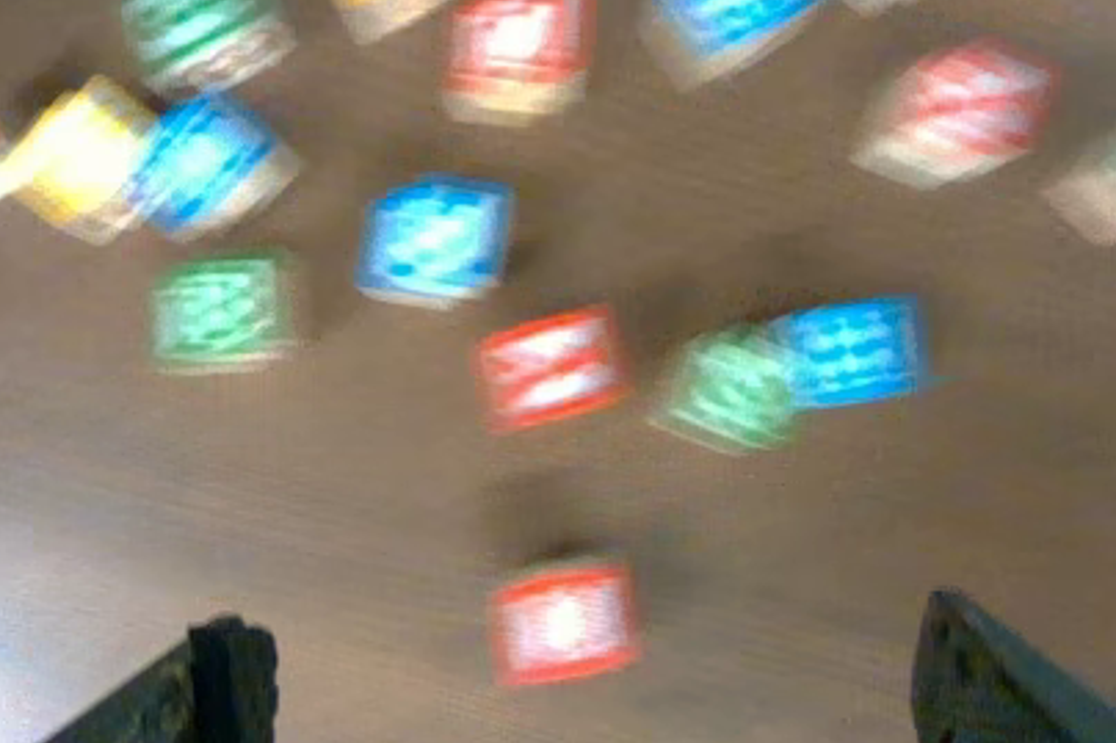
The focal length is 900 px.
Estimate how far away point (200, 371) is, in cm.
31.5
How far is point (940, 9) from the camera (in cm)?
32.8
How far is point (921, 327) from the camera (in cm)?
31.8
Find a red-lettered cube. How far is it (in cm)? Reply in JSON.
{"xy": [559, 609], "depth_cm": 27.9}
